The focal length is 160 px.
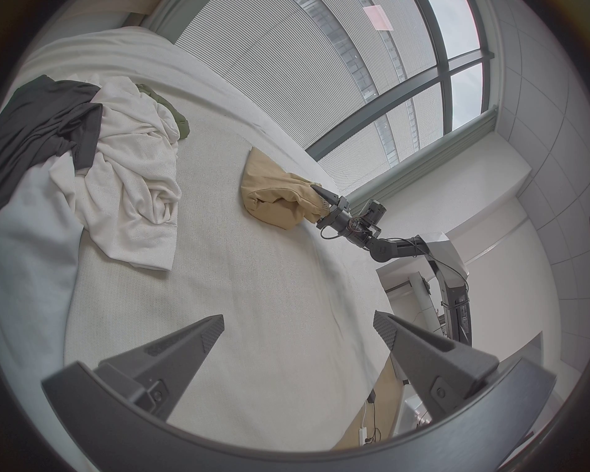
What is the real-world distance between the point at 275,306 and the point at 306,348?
96 millimetres

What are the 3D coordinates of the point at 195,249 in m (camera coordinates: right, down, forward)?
(-0.127, 0.017, 0.185)

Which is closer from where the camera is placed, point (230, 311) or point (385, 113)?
point (230, 311)

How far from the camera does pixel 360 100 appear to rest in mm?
1031

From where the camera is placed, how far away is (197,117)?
0.293 meters

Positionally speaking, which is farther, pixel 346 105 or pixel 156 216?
pixel 346 105

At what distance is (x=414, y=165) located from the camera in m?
1.461

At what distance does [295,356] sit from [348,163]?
1663 mm

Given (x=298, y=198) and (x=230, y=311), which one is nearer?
(x=230, y=311)

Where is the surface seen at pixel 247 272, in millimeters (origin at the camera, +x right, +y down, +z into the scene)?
(-71, 56, 234)

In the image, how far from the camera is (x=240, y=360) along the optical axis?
155 millimetres

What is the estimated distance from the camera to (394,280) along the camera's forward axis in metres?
2.136

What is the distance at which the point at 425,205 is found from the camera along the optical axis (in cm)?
157.3

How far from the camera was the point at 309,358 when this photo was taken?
9.24 inches

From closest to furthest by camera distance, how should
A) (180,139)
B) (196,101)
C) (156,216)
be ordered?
(156,216), (180,139), (196,101)

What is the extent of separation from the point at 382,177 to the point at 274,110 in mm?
1302

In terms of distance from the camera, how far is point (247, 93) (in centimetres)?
83.5

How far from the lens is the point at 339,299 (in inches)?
16.34

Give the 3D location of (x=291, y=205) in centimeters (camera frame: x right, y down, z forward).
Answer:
(-0.8, -6.4, 33.6)

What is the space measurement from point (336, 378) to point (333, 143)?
148.4 centimetres

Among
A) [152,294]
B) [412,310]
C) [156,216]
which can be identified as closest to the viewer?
[152,294]

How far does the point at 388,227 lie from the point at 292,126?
61.46 inches

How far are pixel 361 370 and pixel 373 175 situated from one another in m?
1.873
